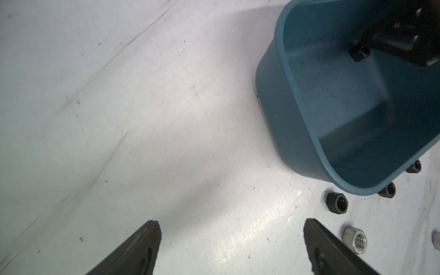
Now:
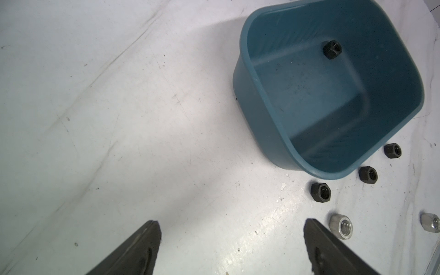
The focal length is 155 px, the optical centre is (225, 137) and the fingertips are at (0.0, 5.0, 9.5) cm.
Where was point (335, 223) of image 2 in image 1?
[349, 236]
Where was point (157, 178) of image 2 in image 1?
[170, 175]
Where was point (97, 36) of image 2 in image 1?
[114, 13]
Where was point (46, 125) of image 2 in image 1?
[54, 107]
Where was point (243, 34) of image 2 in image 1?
[280, 25]
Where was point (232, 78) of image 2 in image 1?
[255, 72]
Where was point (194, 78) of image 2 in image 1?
[214, 69]
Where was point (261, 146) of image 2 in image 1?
[279, 149]
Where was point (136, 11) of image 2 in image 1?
out of view
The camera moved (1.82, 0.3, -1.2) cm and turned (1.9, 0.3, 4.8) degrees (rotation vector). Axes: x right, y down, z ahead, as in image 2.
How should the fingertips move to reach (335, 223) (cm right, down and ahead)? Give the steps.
Same point in image 1: (349, 236)
Lens distortion: small
With the camera's turn undone = (349, 236) rotated by (-1.9, -0.3, -4.8) degrees = (358, 232)
Parallax in x = 358 - 335 = 23 px
Pixels from centre = 358 - 225 = 133 px
Depth = (focal length · move right - pixels from centre · move ahead) / parallax = (155 · 1.82 - 133 · (-1.2)) / 23 = (282.1 - (-159.6)) / 23 = 441.7 / 23 = 19.2 cm
Right of the camera ≈ 13.7 cm
Down from the camera ≈ 10.0 cm
Offset = (right, down, depth) - fingertips = (13.7, 10.0, 19.2) - (0.0, 5.0, 9.5) = (13.7, 5.0, 9.7) cm
Between the fingers? no
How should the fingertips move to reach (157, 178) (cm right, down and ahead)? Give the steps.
Same point in image 1: (170, 175)
Lens distortion: small
With the camera's turn undone = (170, 175) rotated by (-1.9, -0.3, -4.8) degrees = (172, 185)
Parallax in x = 172 - 157 = 15 px
Pixels from centre = 172 - 225 = -53 px
Depth = (focal length · move right - pixels from centre · move ahead) / parallax = (155 · 1.82 - (-53) · (-1.2)) / 15 = (282.1 - 63.6) / 15 = 218.5 / 15 = 14.6 cm
Right of the camera ≈ -6.4 cm
Down from the camera ≈ 3.6 cm
Offset = (right, down, depth) - fingertips = (-6.4, 3.6, 14.6) - (0.0, 5.0, 9.5) = (-6.4, -1.4, 5.1) cm
Between the fingers? no
